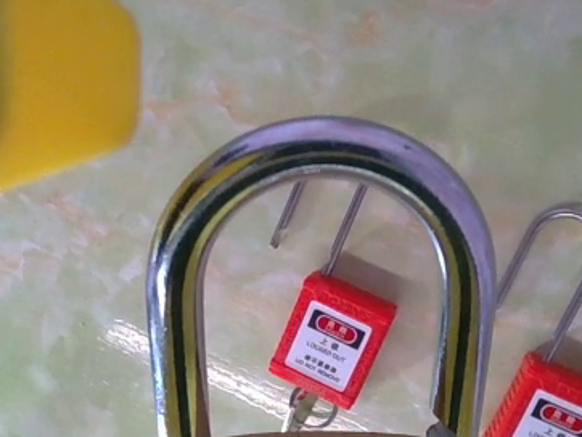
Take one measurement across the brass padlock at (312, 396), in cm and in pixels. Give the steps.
Physical span: about 4.1 cm
Edges: (156, 396), (481, 396)
Span in pixels = 481 - 156 = 325 px
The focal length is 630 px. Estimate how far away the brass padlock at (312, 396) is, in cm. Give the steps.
Depth = focal length * physical span / span in pixels = 630 * 4.1 / 325 = 7.9 cm
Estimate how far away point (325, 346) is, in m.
0.256
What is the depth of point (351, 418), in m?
0.282
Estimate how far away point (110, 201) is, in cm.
28.9
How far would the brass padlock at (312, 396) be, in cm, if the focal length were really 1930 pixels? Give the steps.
Depth = focal length * physical span / span in pixels = 1930 * 4.1 / 325 = 24.3 cm
